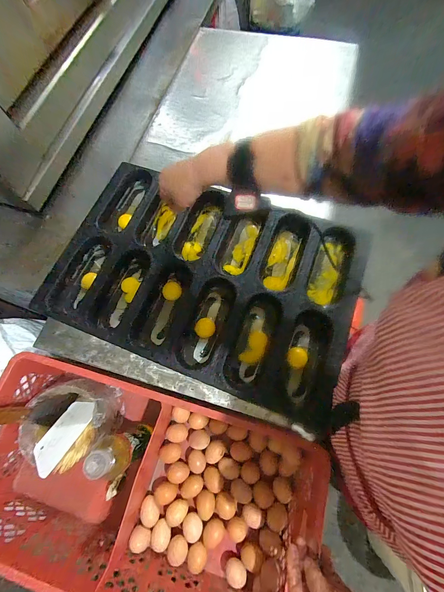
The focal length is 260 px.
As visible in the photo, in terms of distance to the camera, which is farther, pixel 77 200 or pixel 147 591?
pixel 77 200

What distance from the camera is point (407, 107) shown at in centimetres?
23.0

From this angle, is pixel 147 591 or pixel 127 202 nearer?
pixel 147 591

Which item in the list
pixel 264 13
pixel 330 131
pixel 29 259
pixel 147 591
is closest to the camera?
pixel 330 131

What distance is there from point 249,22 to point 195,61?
1.22 metres

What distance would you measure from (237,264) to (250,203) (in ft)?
0.65

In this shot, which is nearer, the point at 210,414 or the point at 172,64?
the point at 210,414

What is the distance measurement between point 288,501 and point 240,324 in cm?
40.2

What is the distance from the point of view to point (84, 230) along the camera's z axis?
57.0 cm

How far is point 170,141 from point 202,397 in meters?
0.67

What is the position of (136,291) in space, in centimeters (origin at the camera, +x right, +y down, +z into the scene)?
(-18.2, -0.9, 55.3)

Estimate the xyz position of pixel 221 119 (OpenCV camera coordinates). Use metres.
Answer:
(-0.002, -0.520, 0.760)

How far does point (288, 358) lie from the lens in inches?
19.25

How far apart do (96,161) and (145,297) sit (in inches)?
18.88

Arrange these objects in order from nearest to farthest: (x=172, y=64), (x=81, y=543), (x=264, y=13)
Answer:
(x=81, y=543) → (x=172, y=64) → (x=264, y=13)

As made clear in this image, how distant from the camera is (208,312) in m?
0.53

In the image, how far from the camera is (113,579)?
460 mm

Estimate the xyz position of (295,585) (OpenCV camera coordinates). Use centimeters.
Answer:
(9.2, 36.2, 32.2)

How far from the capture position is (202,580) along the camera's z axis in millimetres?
516

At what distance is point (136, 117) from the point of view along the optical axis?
0.82 m

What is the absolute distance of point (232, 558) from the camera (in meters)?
0.54

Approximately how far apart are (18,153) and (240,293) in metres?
0.61

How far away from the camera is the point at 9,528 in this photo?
50.4cm
